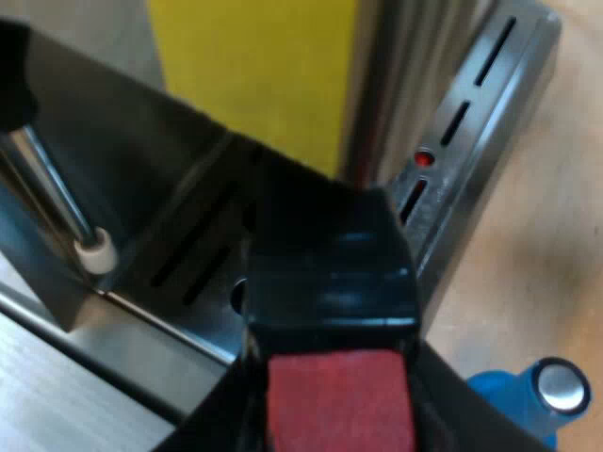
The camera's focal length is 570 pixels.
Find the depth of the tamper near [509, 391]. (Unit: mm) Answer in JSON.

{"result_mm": 246}

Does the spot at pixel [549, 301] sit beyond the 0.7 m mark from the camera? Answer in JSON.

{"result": false}

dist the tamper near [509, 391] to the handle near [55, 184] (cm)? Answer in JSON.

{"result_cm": 19.6}

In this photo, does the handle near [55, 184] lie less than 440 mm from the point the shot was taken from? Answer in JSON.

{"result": true}

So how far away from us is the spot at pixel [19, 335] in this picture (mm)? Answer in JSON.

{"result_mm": 234}

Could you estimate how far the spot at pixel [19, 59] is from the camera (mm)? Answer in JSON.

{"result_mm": 139}

